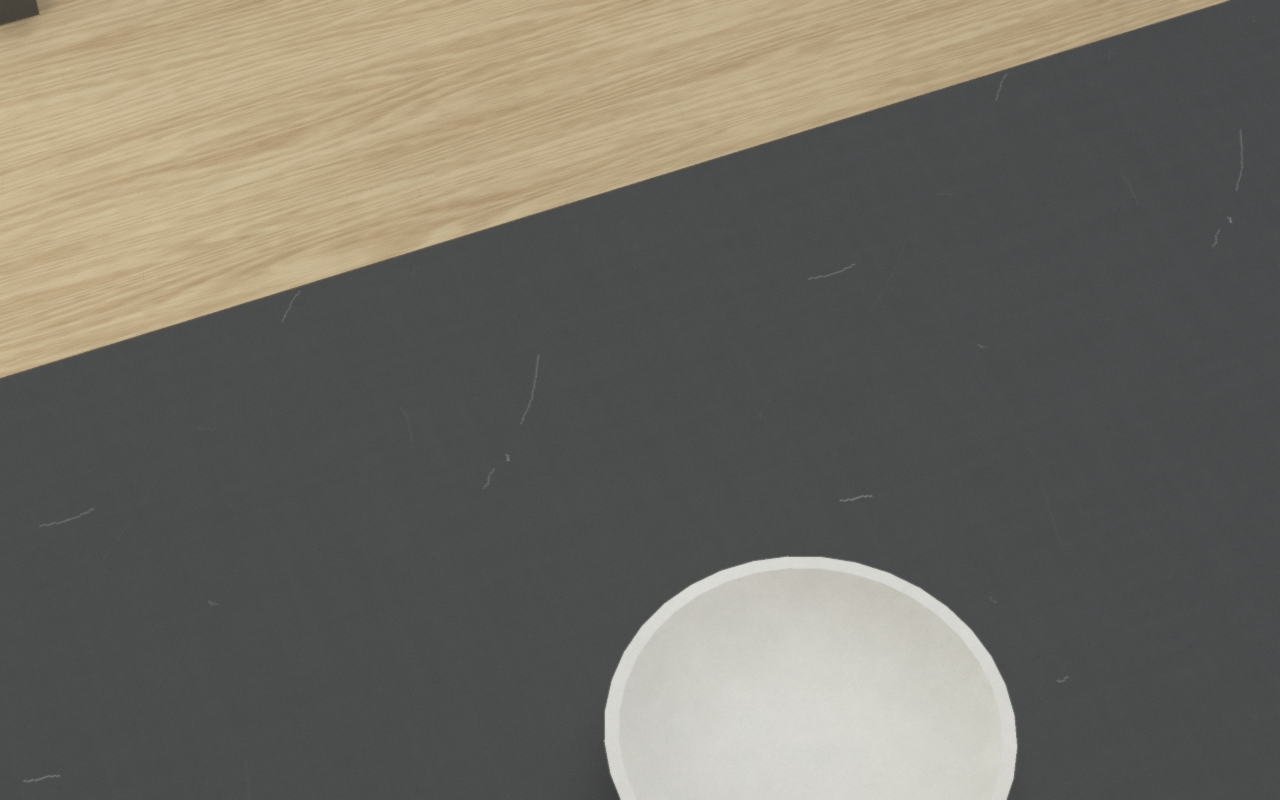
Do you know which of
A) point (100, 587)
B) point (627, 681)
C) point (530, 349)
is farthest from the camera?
point (530, 349)

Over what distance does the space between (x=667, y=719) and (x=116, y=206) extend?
1086mm

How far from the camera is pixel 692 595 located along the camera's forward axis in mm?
603

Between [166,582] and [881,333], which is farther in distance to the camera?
[881,333]

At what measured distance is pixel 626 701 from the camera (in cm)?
58.9

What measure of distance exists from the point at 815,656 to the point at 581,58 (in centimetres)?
112.1

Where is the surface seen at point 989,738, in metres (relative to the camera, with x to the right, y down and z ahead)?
(0.074, 0.072, 0.588)

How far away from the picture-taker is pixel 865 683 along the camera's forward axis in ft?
2.001

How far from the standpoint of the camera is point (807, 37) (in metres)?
1.713

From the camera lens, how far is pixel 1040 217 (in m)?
0.697

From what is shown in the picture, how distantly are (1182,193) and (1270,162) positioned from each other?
0.086ft

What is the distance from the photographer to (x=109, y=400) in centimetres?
65.9

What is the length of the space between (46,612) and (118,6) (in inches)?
45.27

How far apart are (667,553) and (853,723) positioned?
62 mm

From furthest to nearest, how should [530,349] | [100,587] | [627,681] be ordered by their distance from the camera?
[530,349] → [100,587] → [627,681]

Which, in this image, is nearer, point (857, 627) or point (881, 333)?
point (857, 627)

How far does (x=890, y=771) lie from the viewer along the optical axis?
598mm

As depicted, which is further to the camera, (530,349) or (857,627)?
(530,349)

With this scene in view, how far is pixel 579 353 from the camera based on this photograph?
0.670 metres

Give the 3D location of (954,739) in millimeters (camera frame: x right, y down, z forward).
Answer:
(67, 73, 596)

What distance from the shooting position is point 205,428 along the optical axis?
0.655 m

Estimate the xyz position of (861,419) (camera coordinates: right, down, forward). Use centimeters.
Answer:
(5.3, 0.5, 65.9)

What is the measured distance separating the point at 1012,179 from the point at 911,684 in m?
0.158
